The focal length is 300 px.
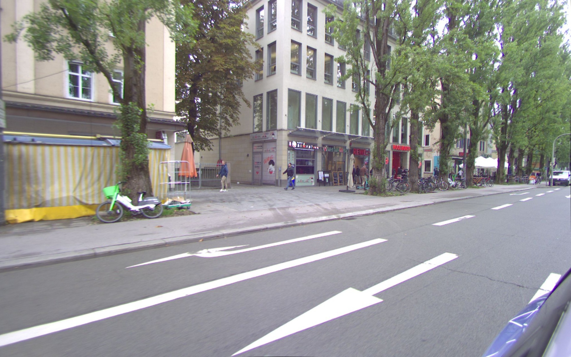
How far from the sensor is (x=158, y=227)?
7436 millimetres

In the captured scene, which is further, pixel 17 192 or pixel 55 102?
pixel 55 102

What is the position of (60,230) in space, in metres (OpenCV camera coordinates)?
(-5.16, 1.24, 6.89)

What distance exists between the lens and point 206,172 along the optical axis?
70.6 ft

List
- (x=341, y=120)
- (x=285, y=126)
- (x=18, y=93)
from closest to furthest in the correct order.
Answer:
1. (x=18, y=93)
2. (x=285, y=126)
3. (x=341, y=120)

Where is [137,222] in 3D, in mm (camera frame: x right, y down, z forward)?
(-3839, 1219, 7862)

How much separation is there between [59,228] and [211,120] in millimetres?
18346

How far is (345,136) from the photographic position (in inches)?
1057

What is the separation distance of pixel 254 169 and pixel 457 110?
1697 centimetres

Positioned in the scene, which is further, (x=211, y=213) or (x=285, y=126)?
(x=285, y=126)

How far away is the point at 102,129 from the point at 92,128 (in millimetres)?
413

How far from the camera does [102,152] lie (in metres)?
9.06

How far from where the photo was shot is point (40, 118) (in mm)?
12694

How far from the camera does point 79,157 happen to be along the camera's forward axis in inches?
340

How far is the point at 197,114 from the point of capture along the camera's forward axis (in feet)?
80.9

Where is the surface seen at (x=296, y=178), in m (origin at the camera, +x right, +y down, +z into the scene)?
(1.15, 0.22, 23.02)

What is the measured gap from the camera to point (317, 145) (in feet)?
79.9

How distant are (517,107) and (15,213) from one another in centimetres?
5057

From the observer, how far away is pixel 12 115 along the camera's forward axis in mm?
11873

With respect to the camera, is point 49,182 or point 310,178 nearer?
point 49,182

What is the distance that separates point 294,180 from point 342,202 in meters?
9.63

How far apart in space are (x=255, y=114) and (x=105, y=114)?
13345mm

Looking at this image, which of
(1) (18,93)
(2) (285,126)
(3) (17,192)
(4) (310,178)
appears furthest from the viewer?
(4) (310,178)
